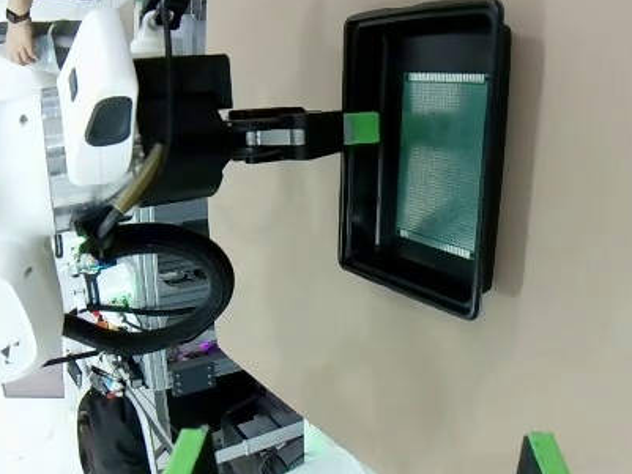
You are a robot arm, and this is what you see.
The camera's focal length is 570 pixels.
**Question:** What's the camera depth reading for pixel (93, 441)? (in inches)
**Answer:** About 65.6 inches from the camera.

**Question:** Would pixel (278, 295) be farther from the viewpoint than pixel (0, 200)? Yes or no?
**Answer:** yes

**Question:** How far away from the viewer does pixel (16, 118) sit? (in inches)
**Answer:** Its depth is about 10.8 inches.

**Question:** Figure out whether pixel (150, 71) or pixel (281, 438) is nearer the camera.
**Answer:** Should be pixel (150, 71).

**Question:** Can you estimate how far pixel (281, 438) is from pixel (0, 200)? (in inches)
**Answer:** Estimated: 78.3 inches.

